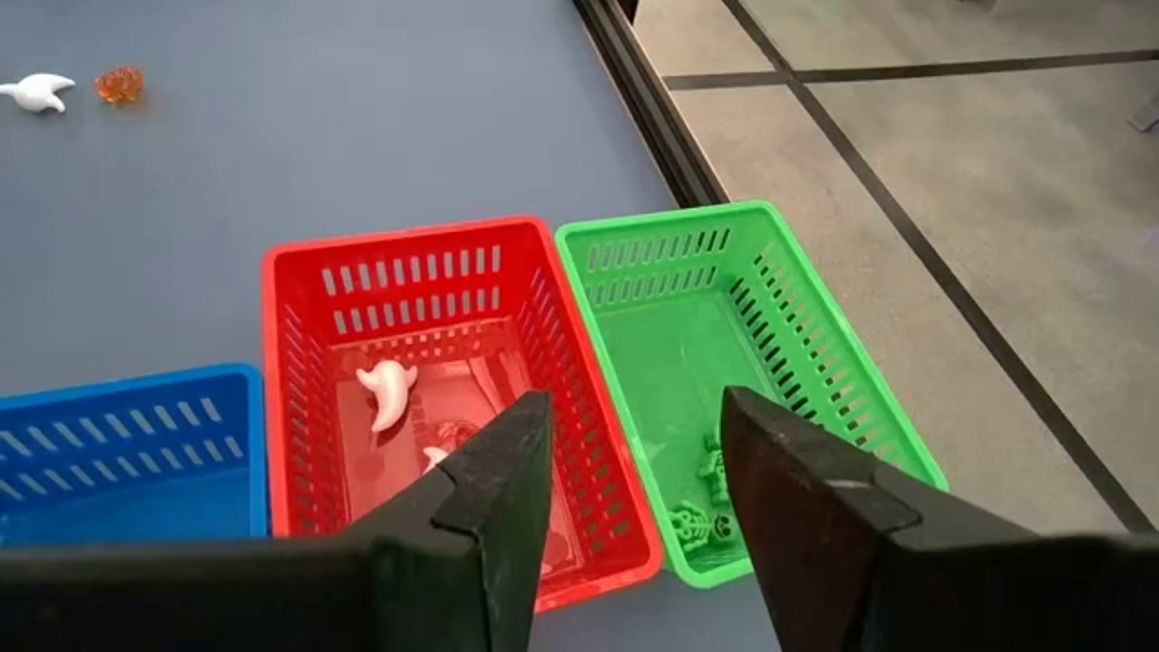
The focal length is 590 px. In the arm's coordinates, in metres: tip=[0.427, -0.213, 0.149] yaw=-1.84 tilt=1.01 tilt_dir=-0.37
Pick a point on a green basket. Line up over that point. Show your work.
Green basket: at (710, 310)
Going straight down, the gripper lands at: (551, 578)
Offset right in the picture ≈ 0.083 m
Offset up in the picture ≈ 0.144 m
Picture right, in the arm's axes = (cos(yaw), sin(yaw)) = (cos(-1.84), sin(-1.84)) = (-0.266, -0.964)
Picture up, in the arm's axes = (-sin(yaw), cos(yaw)) = (0.964, -0.266)
Move = offset right × picture right + offset up × picture up = 0.083 × (-0.266, -0.964) + 0.144 × (0.964, -0.266) = (0.117, -0.118) m
New position = tip + move = (0.427, -0.213) + (0.117, -0.118) = (0.544, -0.331) m
Distance to move = √(0.117² + (-0.118)²) = 0.166 m
Lined up already (within 0.02 m)? 0.166 ≥ 0.02, so no
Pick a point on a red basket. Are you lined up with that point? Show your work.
Red basket: at (444, 299)
Going straight down, the gripper lands at: (551, 578)
Offset right in the picture ≈ -0.052 m
Offset up in the picture ≈ 0.121 m
Picture right, in the arm's axes = (cos(yaw), sin(yaw)) = (cos(-1.84), sin(-1.84)) = (-0.266, -0.964)
Picture up, in the arm's axes = (-sin(yaw), cos(yaw)) = (0.964, -0.266)
Move = offset right × picture right + offset up × picture up = -0.052 × (-0.266, -0.964) + 0.121 × (0.964, -0.266) = (0.130, 0.018) m
New position = tip + move = (0.427, -0.213) + (0.130, 0.018) = (0.557, -0.195) m
Distance to move = √(0.130² + 0.018²) = 0.131 m
Lined up (within 0.02 m)? 0.131 ≥ 0.02, so no
